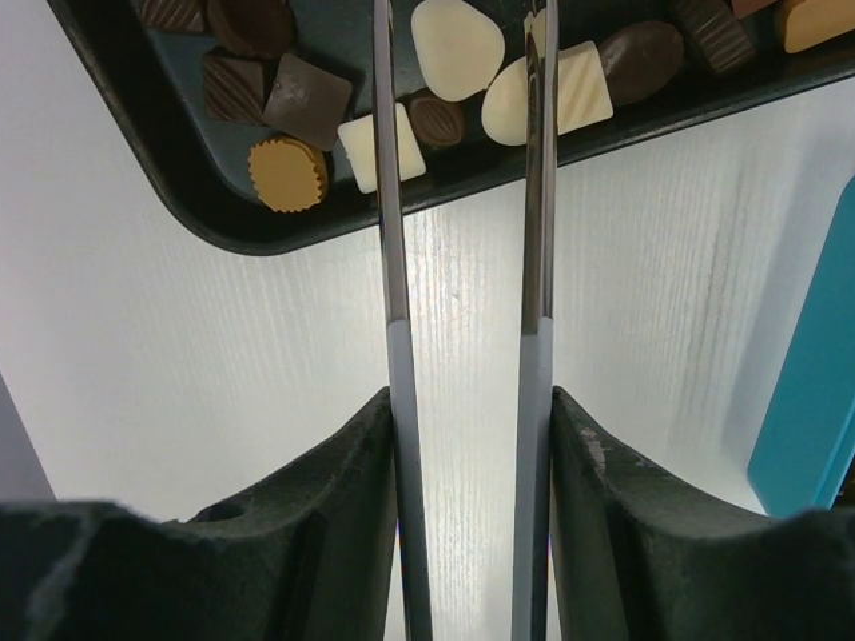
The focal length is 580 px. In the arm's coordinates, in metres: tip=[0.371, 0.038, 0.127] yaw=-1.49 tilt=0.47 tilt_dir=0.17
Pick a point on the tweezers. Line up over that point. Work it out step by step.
Tweezers: pixel (536, 233)
Spot straight below the gripper: (487, 258)
Gap right in the image ≈ 0.015 m
Gap up in the image ≈ 0.045 m
Image right, in the arm's axes = (cos(yaw), sin(yaw)) = (cos(-1.49), sin(-1.49)) = (0.081, -0.997)
Image up, in the arm's axes = (-sin(yaw), cos(yaw)) = (0.997, 0.081)
Move = gap right × image right + gap up × image up = 0.015 × (0.081, -0.997) + 0.045 × (0.997, 0.081) = (0.046, -0.011) m
Goal = tip + move = (0.371, 0.038) + (0.046, -0.011) = (0.417, 0.027) m
Distance to move = √(0.046² + (-0.011)²) = 0.047 m
Already lined up (within 0.02 m)? 0.047 ≥ 0.02, so no
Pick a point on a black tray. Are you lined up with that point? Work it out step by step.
Black tray: pixel (143, 63)
Spot straight below the gripper: (487, 258)
Gap right in the image ≈ -0.129 m
Gap up in the image ≈ 0.081 m
Image right, in the arm's axes = (cos(yaw), sin(yaw)) = (cos(-1.49), sin(-1.49)) = (0.081, -0.997)
Image up, in the arm's axes = (-sin(yaw), cos(yaw)) = (0.997, 0.081)
Move = gap right × image right + gap up × image up = -0.129 × (0.081, -0.997) + 0.081 × (0.997, 0.081) = (0.070, 0.135) m
Goal = tip + move = (0.371, 0.038) + (0.070, 0.135) = (0.441, 0.173) m
Distance to move = √(0.070² + 0.135²) = 0.152 m
Lined up (within 0.02 m)? 0.152 ≥ 0.02, so no
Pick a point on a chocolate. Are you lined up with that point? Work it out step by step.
Chocolate: pixel (643, 50)
Spot straight below the gripper: (487, 258)
Gap right in the image ≈ 0.055 m
Gap up in the image ≈ 0.083 m
Image right, in the arm's axes = (cos(yaw), sin(yaw)) = (cos(-1.49), sin(-1.49)) = (0.081, -0.997)
Image up, in the arm's axes = (-sin(yaw), cos(yaw)) = (0.997, 0.081)
Move = gap right × image right + gap up × image up = 0.055 × (0.081, -0.997) + 0.083 × (0.997, 0.081) = (0.087, -0.048) m
Goal = tip + move = (0.371, 0.038) + (0.087, -0.048) = (0.458, -0.010) m
Distance to move = √(0.087² + (-0.048)²) = 0.099 m
Lined up (within 0.02 m)? 0.099 ≥ 0.02, so no
